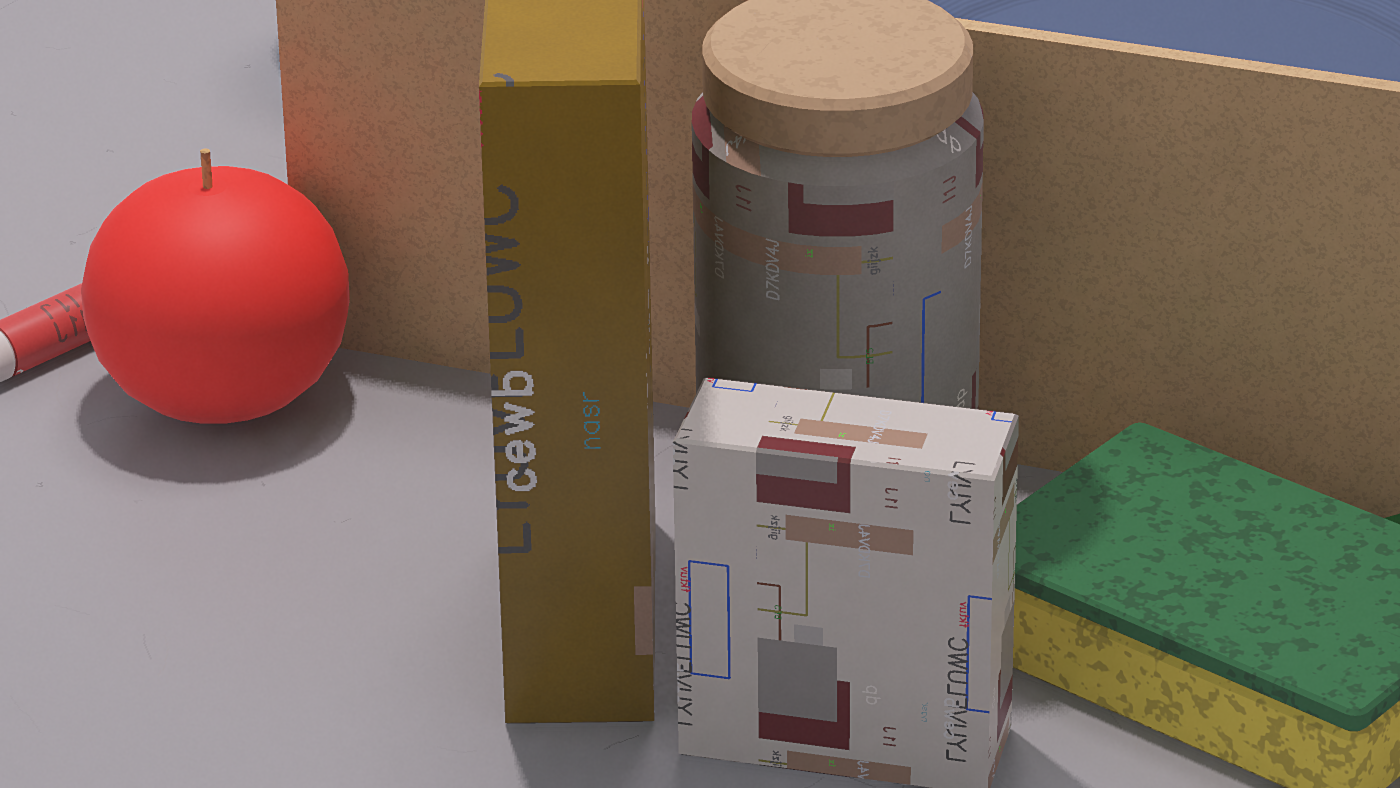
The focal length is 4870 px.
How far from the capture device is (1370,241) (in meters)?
1.160

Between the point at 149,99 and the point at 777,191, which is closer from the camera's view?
the point at 777,191

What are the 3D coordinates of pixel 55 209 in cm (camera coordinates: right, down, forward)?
(-17.8, -5.1, 134.6)

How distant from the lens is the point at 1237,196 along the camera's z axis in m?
1.166

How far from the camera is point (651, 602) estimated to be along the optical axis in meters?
1.113

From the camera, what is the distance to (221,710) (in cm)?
113.7

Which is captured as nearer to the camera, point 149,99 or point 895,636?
point 895,636

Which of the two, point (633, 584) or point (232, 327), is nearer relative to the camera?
point (633, 584)

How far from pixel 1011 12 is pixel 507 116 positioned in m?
0.404

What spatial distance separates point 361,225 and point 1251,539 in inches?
10.16

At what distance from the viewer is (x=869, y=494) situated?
3.508ft

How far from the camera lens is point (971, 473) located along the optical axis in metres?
1.061

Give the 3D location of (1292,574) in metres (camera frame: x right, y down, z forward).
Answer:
(0.137, 0.042, 1.127)

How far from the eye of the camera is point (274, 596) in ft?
3.865

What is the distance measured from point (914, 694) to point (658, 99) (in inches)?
7.48

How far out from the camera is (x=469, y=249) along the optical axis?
124.9 centimetres

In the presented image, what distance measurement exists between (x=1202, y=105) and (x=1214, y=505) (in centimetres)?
9.5
